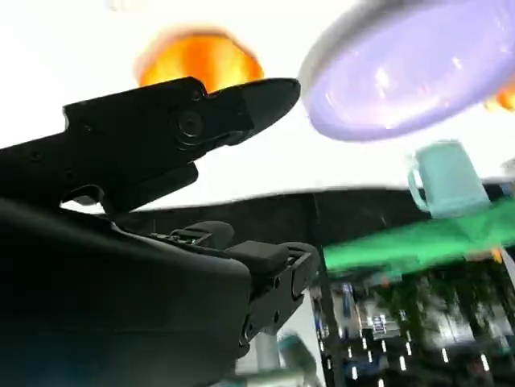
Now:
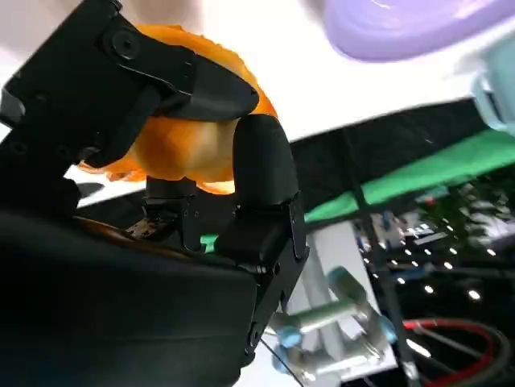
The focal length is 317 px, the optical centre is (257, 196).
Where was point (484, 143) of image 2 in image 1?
[427, 231]
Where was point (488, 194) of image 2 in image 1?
[442, 291]
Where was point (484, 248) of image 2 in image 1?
[439, 351]
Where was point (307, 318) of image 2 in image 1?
[254, 380]
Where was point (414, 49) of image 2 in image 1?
[361, 136]
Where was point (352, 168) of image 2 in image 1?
[316, 232]
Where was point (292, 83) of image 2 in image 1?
[278, 144]
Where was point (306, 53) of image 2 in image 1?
[291, 125]
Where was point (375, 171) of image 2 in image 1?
[335, 238]
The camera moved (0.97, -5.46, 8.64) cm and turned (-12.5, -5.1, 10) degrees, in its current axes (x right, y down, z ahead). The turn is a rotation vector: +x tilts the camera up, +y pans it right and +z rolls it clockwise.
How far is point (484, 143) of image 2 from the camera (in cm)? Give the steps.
In image 1: (427, 231)
Lens distortion: small
Corrected for the turn = (427, 231) rotated by (12.5, 5.1, -10) degrees = (465, 127)
Parallax in x = 465 - 484 = -19 px
Pixels from centre = 465 - 257 = 208 px
Depth = (focal length * move right - pixels from centre * move ahead) / parallax = (317 * 0.97 - 208 * 8.64) / (-19) = (307.49 - 1797.12) / (-19) = -1489.63 / (-19) = 78.4 cm
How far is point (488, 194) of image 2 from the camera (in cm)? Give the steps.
In image 1: (442, 291)
Lens distortion: small
Corrected for the turn = (442, 291) rotated by (12.5, 5.1, -10) degrees = (484, 186)
Parallax in y = 186 - 194 = -8 px, too small to triangulate
Depth ~ 351.5 cm
